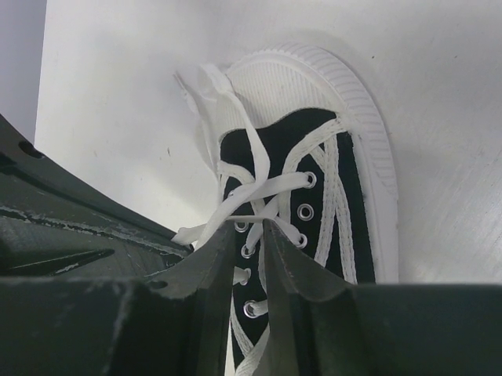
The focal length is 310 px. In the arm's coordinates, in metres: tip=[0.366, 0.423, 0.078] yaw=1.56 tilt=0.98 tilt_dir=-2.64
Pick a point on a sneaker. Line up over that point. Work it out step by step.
Sneaker: at (296, 150)
Going straight down, the gripper lands at: (250, 227)
Error right in the image ≈ 0.018 m
Error up in the image ≈ 0.037 m
Image right, in the arm's axes = (cos(yaw), sin(yaw)) = (cos(1.56), sin(1.56)) = (0.011, 1.000)
Image up, in the arm's axes = (-sin(yaw), cos(yaw)) = (-1.000, 0.011)
Move = error right * image right + error up * image up = 0.018 * (0.011, 1.000) + 0.037 * (-1.000, 0.011) = (-0.037, 0.018) m
New position = tip + move = (0.366, 0.423) + (-0.037, 0.018) = (0.329, 0.441) m
Length of the move = sqrt((-0.037)^2 + 0.018^2) = 0.041 m
Lined up before moving (within 0.02 m)? 0.041 >= 0.02, so no
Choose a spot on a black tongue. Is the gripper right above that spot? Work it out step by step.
Black tongue: at (285, 133)
Going straight down, the gripper lands at: (250, 227)
Error right in the image ≈ 0.008 m
Error up in the image ≈ 0.047 m
Image right, in the arm's axes = (cos(yaw), sin(yaw)) = (cos(1.56), sin(1.56)) = (0.011, 1.000)
Image up, in the arm's axes = (-sin(yaw), cos(yaw)) = (-1.000, 0.011)
Move = error right * image right + error up * image up = 0.008 * (0.011, 1.000) + 0.047 * (-1.000, 0.011) = (-0.047, 0.009) m
New position = tip + move = (0.366, 0.423) + (-0.047, 0.009) = (0.319, 0.432) m
Length of the move = sqrt((-0.047)^2 + 0.009^2) = 0.048 m
Lined up (within 0.02 m)? 0.048 >= 0.02, so no
